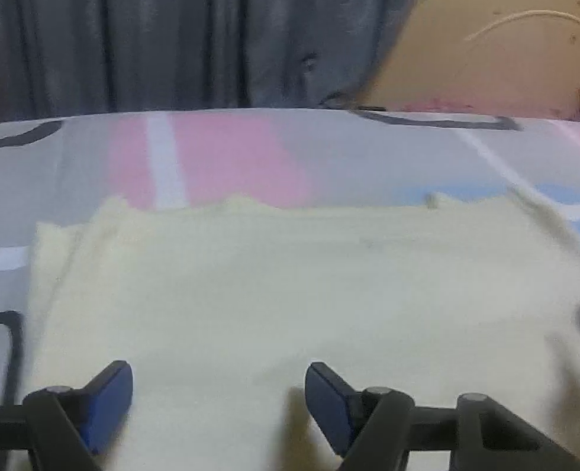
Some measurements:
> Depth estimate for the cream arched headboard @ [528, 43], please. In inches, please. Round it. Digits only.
54
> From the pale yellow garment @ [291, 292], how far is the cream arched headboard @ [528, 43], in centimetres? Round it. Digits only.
164
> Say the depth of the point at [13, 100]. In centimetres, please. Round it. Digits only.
104
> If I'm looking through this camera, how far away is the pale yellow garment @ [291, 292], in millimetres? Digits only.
243
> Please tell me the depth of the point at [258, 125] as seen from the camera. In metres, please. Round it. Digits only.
0.42
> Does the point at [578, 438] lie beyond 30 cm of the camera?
no
